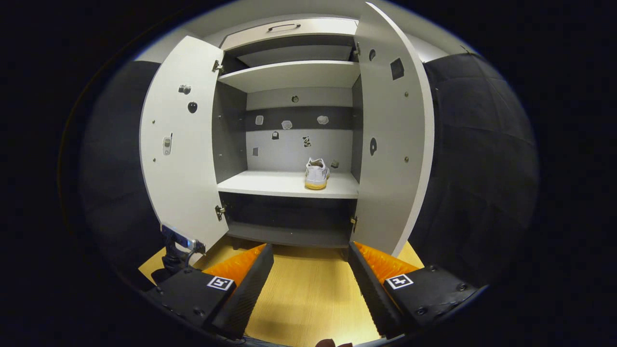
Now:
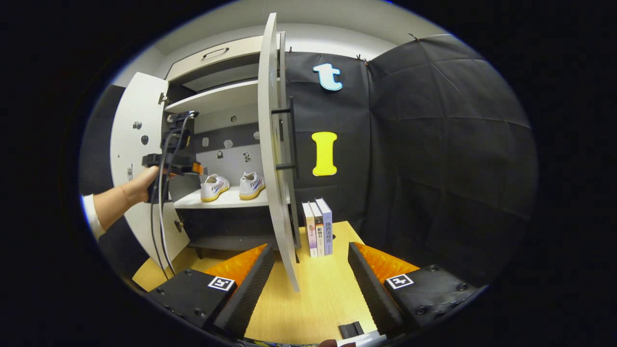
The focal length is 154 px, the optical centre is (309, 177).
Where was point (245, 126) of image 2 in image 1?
[309, 108]
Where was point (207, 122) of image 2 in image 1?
[263, 99]
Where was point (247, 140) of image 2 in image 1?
[309, 123]
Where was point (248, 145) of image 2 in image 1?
[309, 129]
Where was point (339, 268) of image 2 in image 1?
hidden
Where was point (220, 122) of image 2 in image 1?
[279, 101]
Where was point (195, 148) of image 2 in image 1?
[246, 126]
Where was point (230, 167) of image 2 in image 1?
[286, 150]
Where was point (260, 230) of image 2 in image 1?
[313, 224]
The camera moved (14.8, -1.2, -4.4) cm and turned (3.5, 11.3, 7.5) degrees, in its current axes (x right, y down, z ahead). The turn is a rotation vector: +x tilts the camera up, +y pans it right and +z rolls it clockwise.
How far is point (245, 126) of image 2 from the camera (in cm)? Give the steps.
In image 1: (309, 108)
Lens distortion: too large to triangulate
Depth ~ 65.8 cm
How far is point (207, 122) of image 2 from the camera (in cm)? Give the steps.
In image 1: (263, 99)
Lens distortion: too large to triangulate
Depth ~ 61.7 cm
